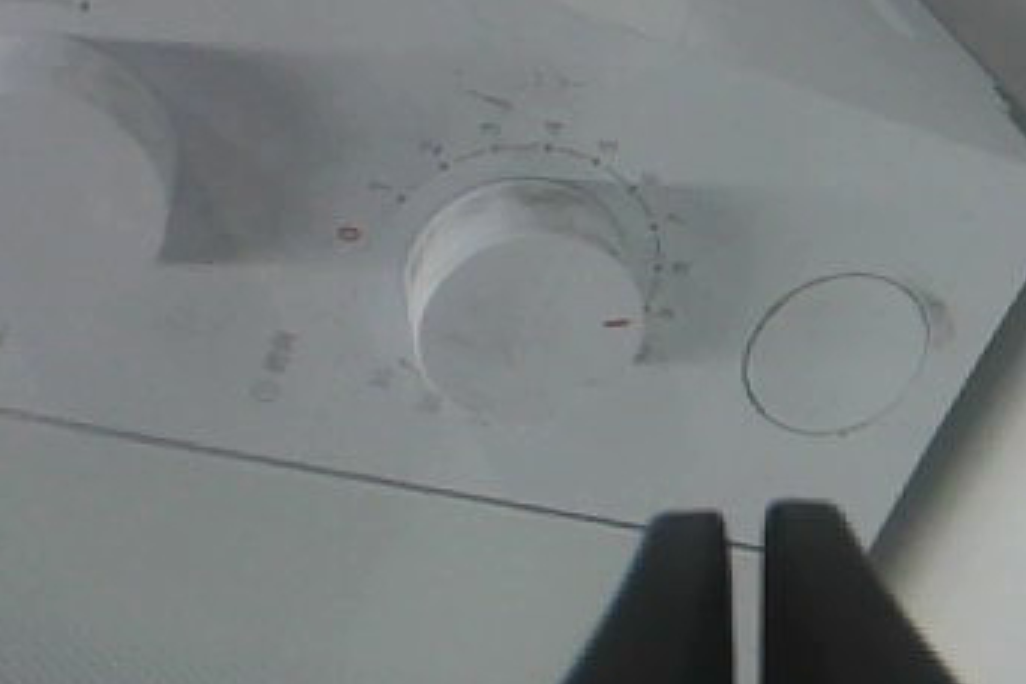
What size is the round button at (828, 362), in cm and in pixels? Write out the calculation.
Real size ≈ 3.5 cm
Opposite edges: (771, 420), (902, 288)
Apparent size = sqrt((902 - 771)^2 + (420 - 288)^2) = 186 px
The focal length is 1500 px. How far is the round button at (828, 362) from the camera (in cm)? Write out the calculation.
Distance = focal length * real size / apparent size = 1500 * 3.5 / 186 = 28.2 cm
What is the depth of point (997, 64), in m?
0.336
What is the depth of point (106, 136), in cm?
20.5
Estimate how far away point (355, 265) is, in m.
0.241
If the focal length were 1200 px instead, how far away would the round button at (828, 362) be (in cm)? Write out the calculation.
Distance = focal length * real size / apparent size = 1200 * 3.5 / 186 = 22.6 cm
